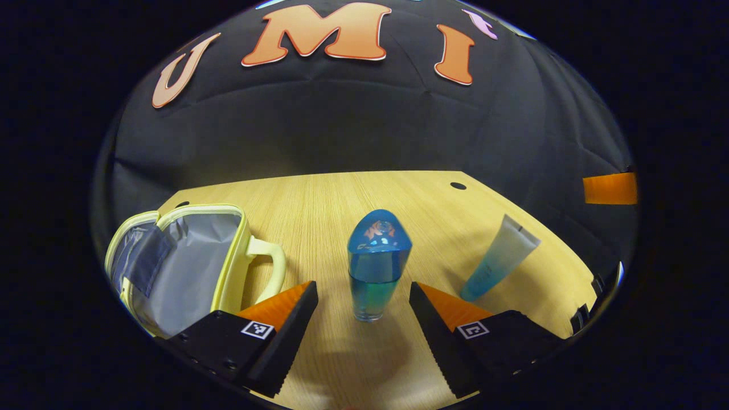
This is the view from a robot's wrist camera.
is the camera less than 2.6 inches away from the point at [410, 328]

Nope.

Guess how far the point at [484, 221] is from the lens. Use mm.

355 millimeters.

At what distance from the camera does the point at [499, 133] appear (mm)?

572 millimeters.

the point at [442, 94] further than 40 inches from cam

Nope.

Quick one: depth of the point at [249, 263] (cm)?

21 centimeters.

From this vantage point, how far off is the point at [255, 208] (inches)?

14 inches.

